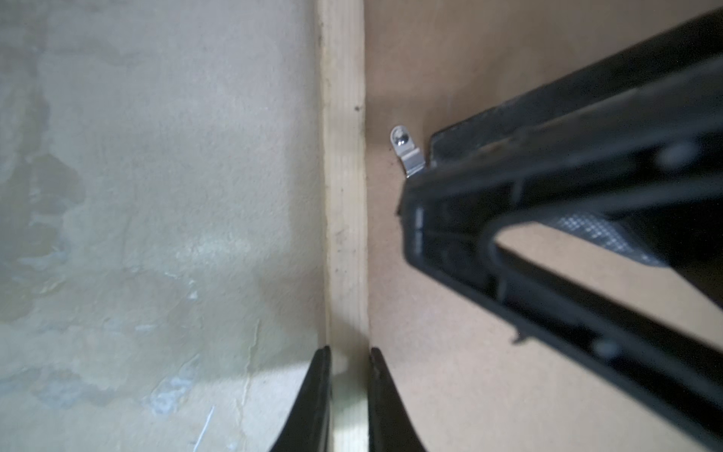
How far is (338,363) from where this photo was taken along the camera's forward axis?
89mm

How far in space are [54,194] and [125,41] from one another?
0.056m

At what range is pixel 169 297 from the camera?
3.74 inches

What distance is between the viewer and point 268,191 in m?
0.096

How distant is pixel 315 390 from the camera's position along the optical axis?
0.073 m

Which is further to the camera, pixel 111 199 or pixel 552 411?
pixel 552 411

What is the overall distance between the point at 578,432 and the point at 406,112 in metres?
0.180

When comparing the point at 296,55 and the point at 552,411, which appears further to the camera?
the point at 552,411

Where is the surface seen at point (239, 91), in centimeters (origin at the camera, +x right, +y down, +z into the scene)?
(-4.4, -4.6, 8.9)

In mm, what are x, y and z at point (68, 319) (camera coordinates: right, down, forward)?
(-109, 33, 90)

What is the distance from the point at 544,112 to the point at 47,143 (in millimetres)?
163

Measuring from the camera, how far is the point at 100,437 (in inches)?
3.87

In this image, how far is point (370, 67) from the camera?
9.4 centimetres

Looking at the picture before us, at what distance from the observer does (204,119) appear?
0.088 metres

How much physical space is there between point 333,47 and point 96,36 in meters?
0.080

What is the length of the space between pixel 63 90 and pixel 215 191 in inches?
2.21

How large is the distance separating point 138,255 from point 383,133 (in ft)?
0.334

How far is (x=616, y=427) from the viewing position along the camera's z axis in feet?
0.491

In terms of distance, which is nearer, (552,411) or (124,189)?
(124,189)

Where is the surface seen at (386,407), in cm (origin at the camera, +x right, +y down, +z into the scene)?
(0.6, 4.4, 6.7)

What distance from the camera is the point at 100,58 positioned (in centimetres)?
8.0
